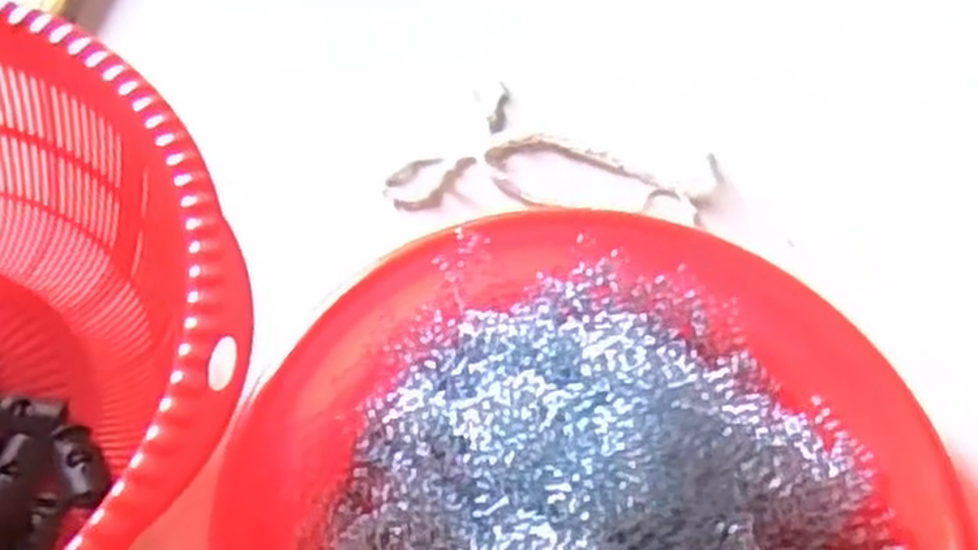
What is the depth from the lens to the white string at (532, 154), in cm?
42.7
